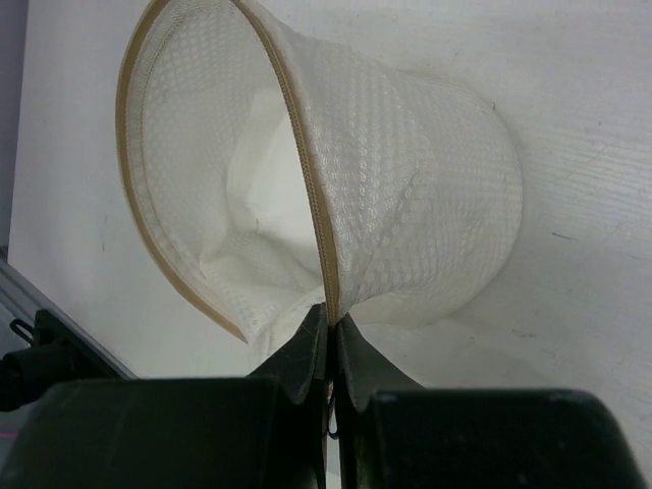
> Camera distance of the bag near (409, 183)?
approximately 139 millimetres
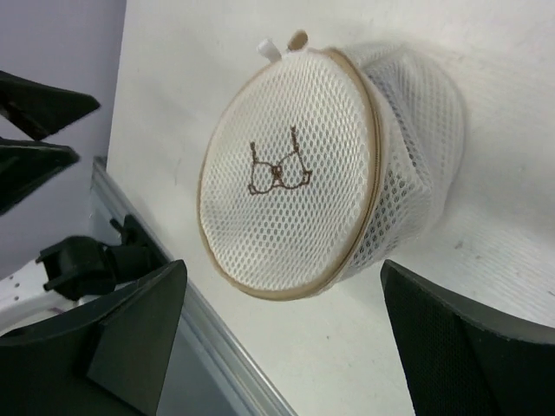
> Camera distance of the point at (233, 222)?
approximately 243 millimetres
